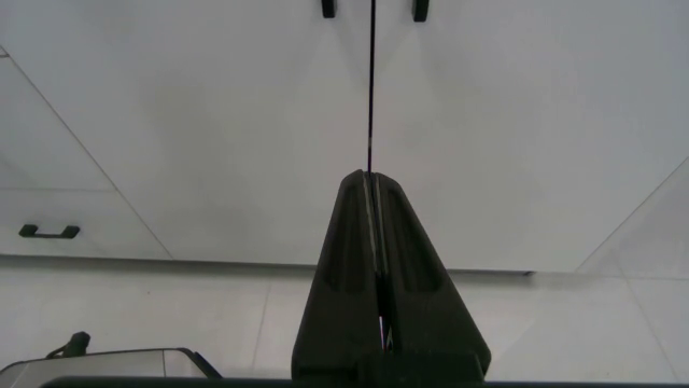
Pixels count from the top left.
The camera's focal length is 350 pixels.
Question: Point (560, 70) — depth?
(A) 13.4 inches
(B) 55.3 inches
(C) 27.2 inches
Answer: (A)

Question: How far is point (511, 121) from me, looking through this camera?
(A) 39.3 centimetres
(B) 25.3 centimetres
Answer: (A)

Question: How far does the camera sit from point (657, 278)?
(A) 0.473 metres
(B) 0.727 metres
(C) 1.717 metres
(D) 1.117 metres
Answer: (B)

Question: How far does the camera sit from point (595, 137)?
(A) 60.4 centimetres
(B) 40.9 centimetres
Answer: (B)

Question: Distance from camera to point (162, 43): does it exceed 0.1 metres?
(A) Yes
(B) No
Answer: (A)

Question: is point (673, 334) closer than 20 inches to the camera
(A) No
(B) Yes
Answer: (A)

